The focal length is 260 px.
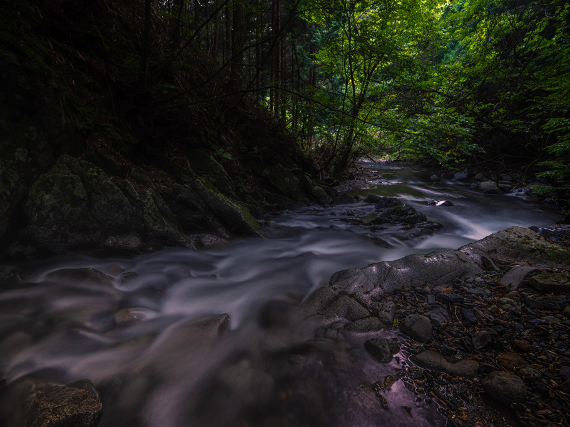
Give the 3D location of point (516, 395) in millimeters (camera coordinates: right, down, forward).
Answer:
(1552, 1222, 1802)

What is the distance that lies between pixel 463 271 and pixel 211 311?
10.6ft

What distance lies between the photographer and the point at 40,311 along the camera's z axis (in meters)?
2.72

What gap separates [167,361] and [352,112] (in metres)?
9.07

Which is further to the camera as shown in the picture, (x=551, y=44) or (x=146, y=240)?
(x=551, y=44)

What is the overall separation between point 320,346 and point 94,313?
2419mm

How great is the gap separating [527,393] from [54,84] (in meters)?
6.07

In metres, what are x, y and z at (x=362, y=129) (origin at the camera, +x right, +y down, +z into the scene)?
(2.52, -2.75, 8.63)

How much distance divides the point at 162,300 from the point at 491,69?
11404 mm

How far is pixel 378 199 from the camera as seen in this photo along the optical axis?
9376 millimetres

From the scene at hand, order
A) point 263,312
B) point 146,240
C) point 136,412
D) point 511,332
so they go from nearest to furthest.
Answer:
point 136,412, point 511,332, point 263,312, point 146,240

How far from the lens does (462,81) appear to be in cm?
883

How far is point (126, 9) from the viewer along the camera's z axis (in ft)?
18.0

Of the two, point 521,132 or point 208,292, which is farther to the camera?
point 521,132

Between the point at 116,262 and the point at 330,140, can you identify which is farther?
the point at 330,140

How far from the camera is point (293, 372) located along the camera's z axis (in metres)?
2.28

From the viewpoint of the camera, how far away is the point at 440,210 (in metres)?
8.81

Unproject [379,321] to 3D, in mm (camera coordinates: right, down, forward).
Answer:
(957, 1093, 2697)

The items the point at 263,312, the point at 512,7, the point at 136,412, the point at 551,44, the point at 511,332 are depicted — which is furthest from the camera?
the point at 512,7

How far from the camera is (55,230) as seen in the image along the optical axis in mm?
3423

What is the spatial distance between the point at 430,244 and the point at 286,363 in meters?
4.45

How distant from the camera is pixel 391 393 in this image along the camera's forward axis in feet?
6.55

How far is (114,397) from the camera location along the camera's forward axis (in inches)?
78.9
